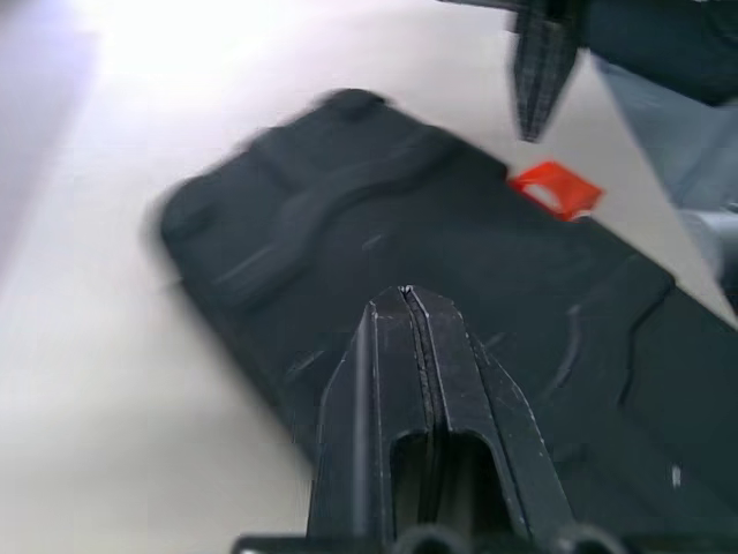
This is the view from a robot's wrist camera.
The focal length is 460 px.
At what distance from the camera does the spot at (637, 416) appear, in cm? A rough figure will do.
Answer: It's roughly 13 cm from the lens.
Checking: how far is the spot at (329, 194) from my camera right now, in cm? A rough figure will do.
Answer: I'd say 20 cm.
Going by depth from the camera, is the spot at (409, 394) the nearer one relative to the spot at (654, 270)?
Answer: yes
